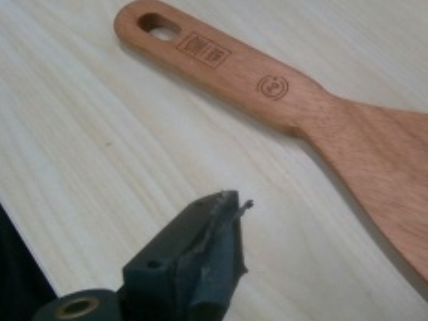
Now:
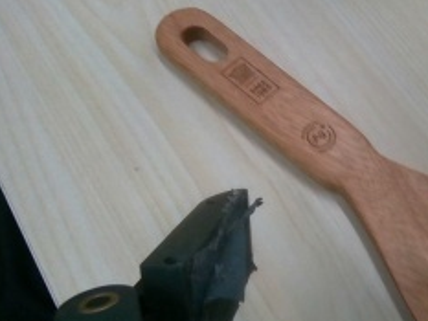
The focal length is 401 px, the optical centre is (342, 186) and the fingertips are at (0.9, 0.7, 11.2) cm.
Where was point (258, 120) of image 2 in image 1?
[214, 82]
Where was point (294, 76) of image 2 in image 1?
[244, 40]
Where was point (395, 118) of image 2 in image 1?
[346, 63]
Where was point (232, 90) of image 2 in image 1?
[188, 61]
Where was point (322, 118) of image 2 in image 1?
[274, 71]
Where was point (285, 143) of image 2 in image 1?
[241, 98]
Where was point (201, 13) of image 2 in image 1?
[153, 2]
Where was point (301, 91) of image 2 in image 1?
[252, 52]
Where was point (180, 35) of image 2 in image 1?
[136, 22]
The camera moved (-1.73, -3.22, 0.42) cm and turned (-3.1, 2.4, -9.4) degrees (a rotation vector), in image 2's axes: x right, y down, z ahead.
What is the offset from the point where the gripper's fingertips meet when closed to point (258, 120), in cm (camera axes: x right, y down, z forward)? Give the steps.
Same point in image 1: (214, 82)
Lens distortion: small
With the camera's turn undone = (214, 82) rotated by (3.1, -2.4, 9.4) degrees = (214, 35)
Disparity in y = 35 - 120 = -85 px
Pixels from centre = 35 - 186 = -151 px
Depth = (focal length · move down - pixels from centre · move ahead) / disparity = (401 · (-3.22) - (-151) · 0.42) / (-85) = (-1291.22 - (-63.42)) / (-85) = -1227.8 / (-85) = 14.4 cm
Right of the camera = (x - centre x) · depth / focal length = (258 - 342) · 14.4 / 401 = -3.0 cm
Down from the camera = (y - centre y) · depth / focal length = (120 - 186) · 14.4 / 401 = -2.4 cm
From the fingertips = (right, down, depth) - fingertips = (-3.0, -2.4, 14.4) - (0.9, 0.7, 11.2) = (-3.9, -3.1, 3.2) cm
Between the fingers? no
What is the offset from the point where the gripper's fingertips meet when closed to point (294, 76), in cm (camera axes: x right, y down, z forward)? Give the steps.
Same point in image 1: (244, 40)
Lens distortion: small
With the camera's turn undone = (244, 40) rotated by (3.1, -2.4, 9.4) degrees = (252, -3)
Disparity in y = -3 - 76 = -79 px
Pixels from centre = -3 - 186 = -189 px
Depth = (focal length · move down - pixels from centre · move ahead) / disparity = (401 · (-3.22) - (-189) · 0.42) / (-79) = (-1291.22 - (-79.38)) / (-79) = -1211.84 / (-79) = 15.3 cm
Right of the camera = (x - centre x) · depth / focal length = (294 - 342) · 15.3 / 401 = -1.8 cm
Down from the camera = (y - centre y) · depth / focal length = (76 - 186) · 15.3 / 401 = -4.2 cm
From the fingertips = (right, down, depth) - fingertips = (-1.8, -4.2, 15.3) - (0.9, 0.7, 11.2) = (-2.7, -4.9, 4.1) cm
Between the fingers? no
